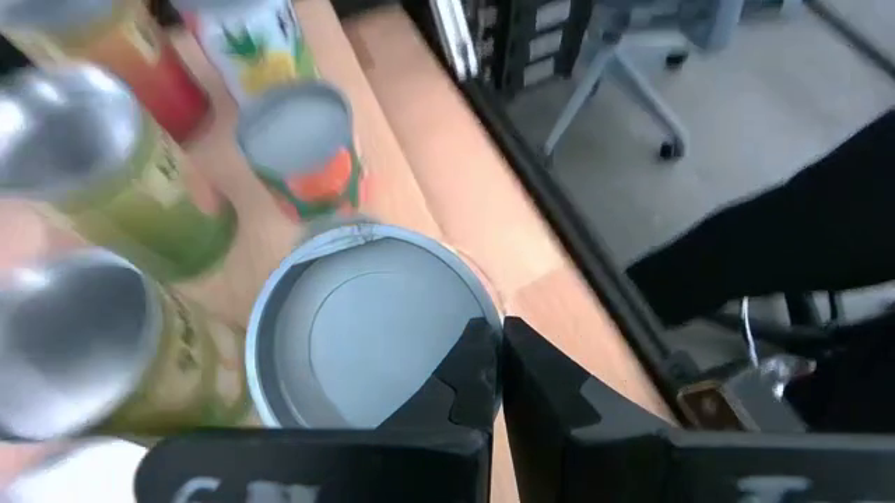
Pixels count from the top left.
| required jaw opening for the stray can at (294, 125) | 54mm |
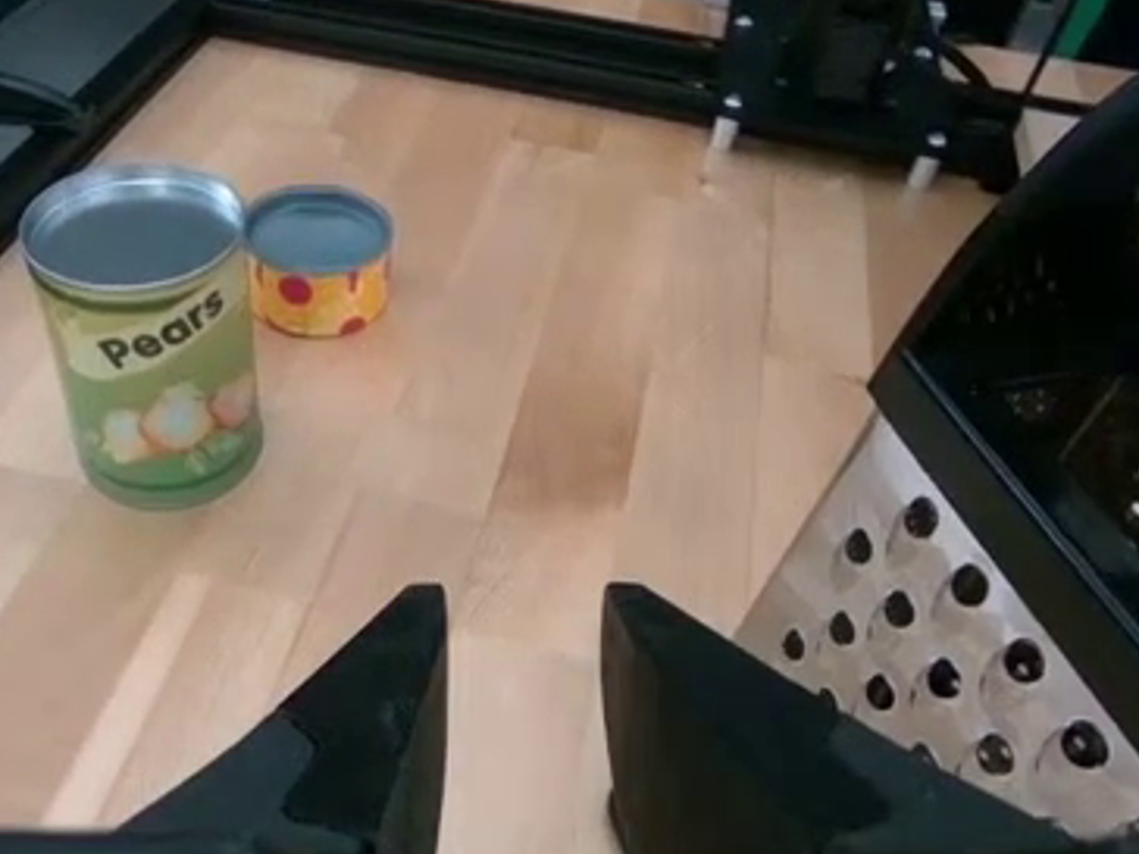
| required jaw opening for the can at (136, 226) | 60mm |
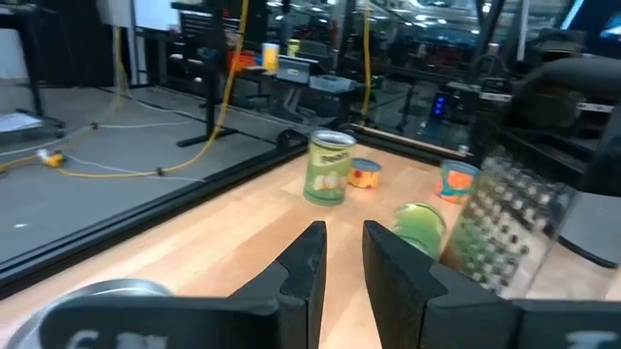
| required jaw opening for the green can at (331, 145) | 61mm |
